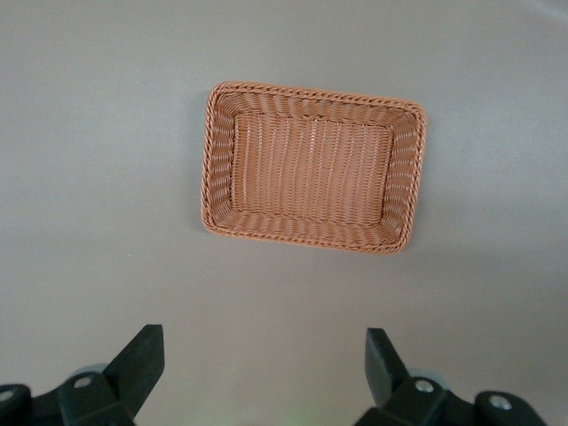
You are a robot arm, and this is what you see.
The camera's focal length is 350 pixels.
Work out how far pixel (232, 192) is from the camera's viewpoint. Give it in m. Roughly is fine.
0.62 metres.

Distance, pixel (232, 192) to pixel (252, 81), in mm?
194 millimetres.

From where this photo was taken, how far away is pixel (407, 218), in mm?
553 millimetres.

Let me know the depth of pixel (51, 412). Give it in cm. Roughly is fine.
10 centimetres.

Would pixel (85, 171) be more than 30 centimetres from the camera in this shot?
Yes.

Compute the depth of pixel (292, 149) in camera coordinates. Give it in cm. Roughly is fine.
60 centimetres.

